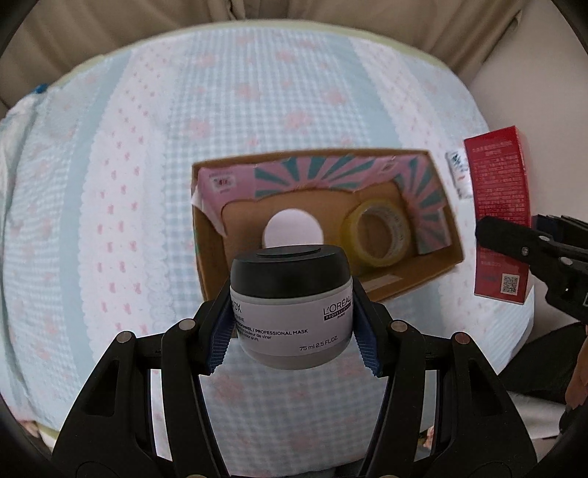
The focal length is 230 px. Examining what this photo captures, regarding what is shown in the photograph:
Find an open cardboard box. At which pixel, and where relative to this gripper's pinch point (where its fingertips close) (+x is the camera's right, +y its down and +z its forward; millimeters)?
(415, 283), offset (139, 29, 96)

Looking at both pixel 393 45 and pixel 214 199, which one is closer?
pixel 214 199

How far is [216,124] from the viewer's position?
34.2 cm

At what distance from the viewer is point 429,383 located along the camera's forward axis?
0.931 ft

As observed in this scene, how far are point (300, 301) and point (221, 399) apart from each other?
28.6 centimetres

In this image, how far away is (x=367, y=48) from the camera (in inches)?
18.69

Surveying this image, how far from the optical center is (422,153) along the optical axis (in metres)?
0.282

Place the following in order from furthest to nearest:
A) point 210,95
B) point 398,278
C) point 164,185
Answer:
1. point 210,95
2. point 164,185
3. point 398,278

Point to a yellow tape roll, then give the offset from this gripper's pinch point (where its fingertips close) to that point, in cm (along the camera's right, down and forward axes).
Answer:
[377,232], offset (12.9, -2.8, 20.5)

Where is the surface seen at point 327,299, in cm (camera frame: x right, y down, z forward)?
(1.3, 2.8, 8.3)

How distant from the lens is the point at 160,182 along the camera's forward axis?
0.303 metres

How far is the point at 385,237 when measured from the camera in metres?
0.337

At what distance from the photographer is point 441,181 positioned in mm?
271

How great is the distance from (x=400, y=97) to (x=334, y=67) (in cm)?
17.5

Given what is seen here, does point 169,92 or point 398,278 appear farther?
point 169,92

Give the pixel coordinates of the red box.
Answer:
[498, 178]

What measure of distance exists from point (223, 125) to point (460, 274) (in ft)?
1.721

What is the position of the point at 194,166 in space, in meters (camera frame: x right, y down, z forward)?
(-0.105, -0.065, 0.217)

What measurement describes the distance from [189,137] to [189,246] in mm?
183

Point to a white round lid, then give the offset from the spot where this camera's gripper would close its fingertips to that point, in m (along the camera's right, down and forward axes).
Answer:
[292,228], offset (-0.002, -0.034, 0.135)

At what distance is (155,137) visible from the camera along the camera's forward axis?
0.318 metres
